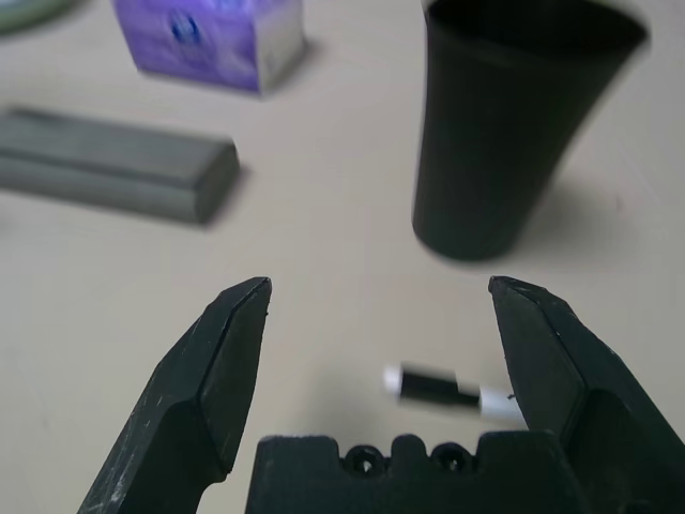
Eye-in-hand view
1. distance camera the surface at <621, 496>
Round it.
It's 3 in away.
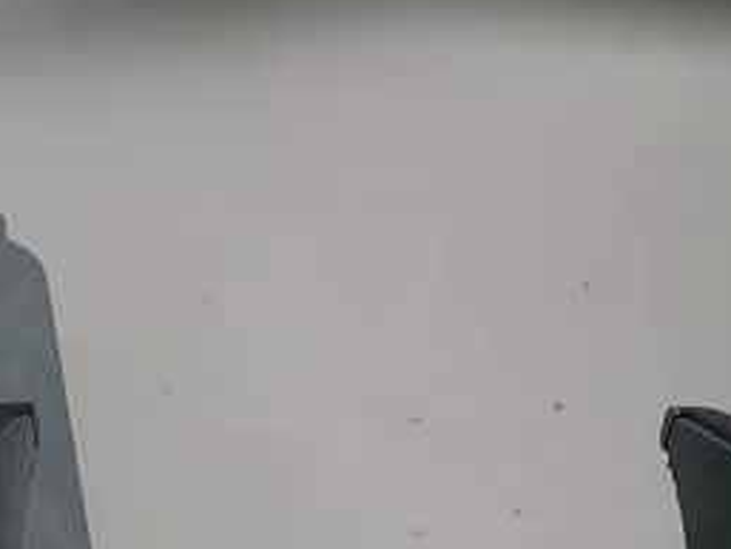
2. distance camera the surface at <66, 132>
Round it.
It's 12 in away.
